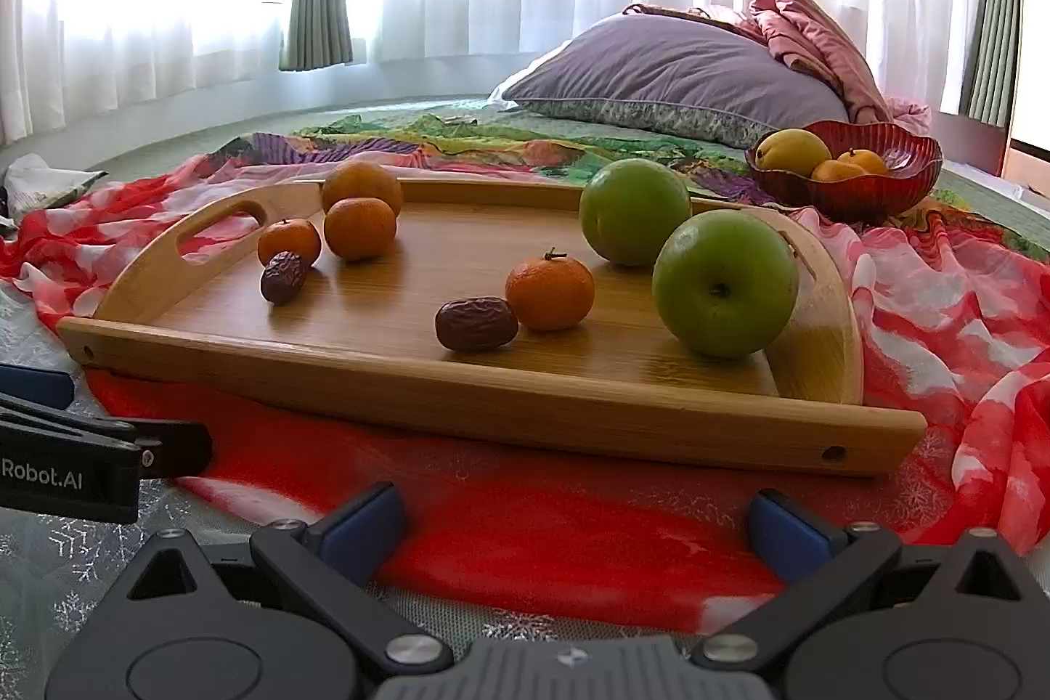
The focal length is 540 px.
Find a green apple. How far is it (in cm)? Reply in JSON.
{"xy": [724, 272], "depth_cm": 18.4}
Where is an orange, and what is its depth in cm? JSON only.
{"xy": [546, 292], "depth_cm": 20.7}
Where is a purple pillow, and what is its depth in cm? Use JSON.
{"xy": [647, 72], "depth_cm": 86.9}
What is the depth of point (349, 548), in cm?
9.7
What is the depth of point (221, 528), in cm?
13.1
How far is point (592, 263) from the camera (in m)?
0.286
